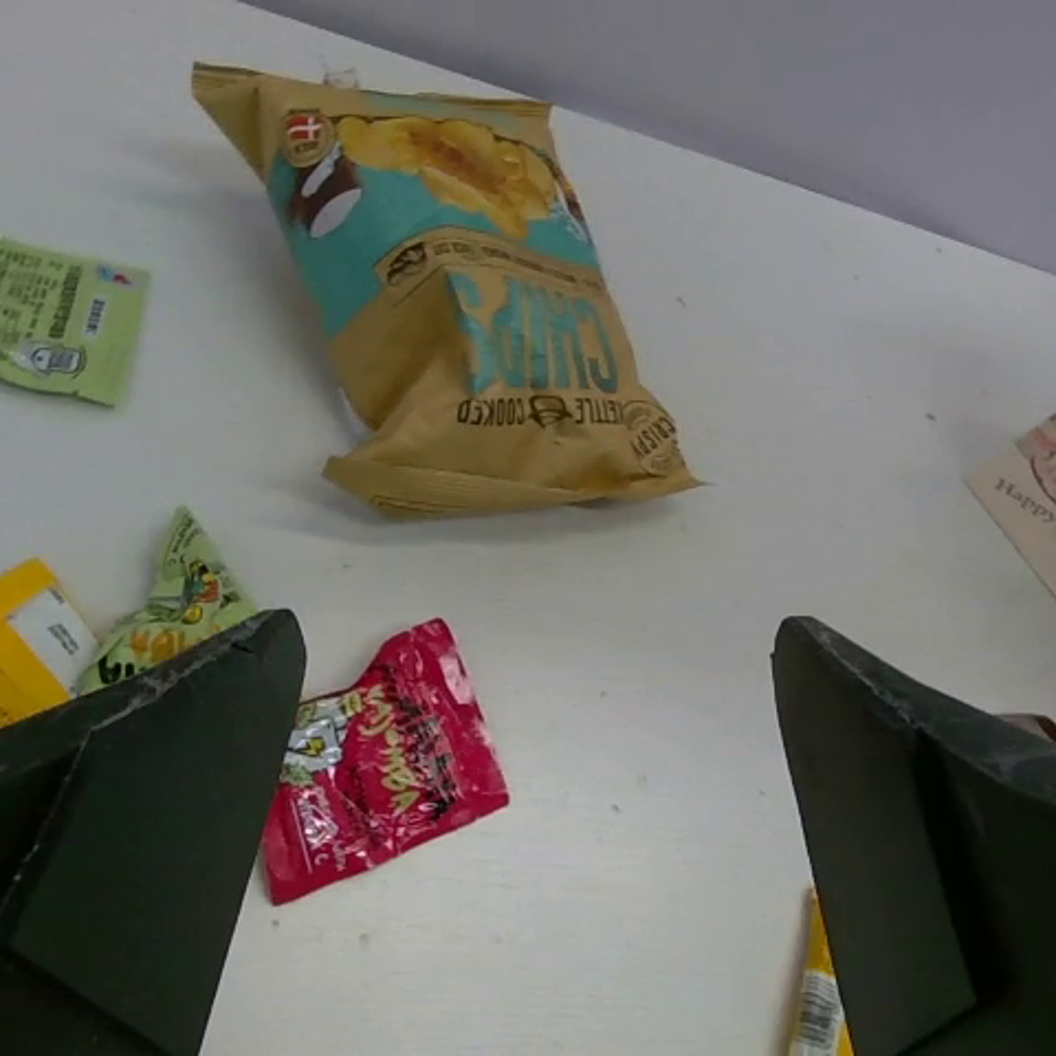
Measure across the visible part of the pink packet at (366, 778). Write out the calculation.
Real span ≈ 7.2 cm
Opposite edges: (328, 694), (400, 852)
Span in the image = √((400 - 328)² + (852 - 694)²) = 174 px
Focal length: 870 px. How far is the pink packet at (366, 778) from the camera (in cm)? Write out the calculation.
Depth = focal length · real span / span in the image = 870 · 7.2 / 174 = 36.0 cm
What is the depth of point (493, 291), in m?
0.392
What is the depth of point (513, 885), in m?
0.368
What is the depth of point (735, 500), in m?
0.518
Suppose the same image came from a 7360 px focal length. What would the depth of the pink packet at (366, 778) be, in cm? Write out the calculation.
Depth = focal length · real span / span in the image = 7360 · 7.2 / 174 = 304.6 cm
